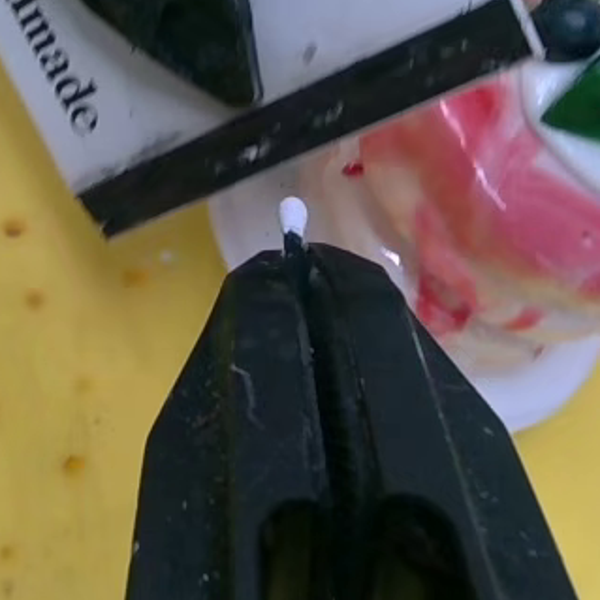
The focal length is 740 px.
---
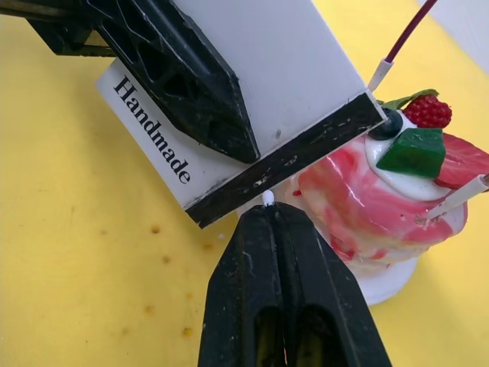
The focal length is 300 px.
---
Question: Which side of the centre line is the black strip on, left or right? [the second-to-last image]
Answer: Right

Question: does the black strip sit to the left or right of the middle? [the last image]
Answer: Right

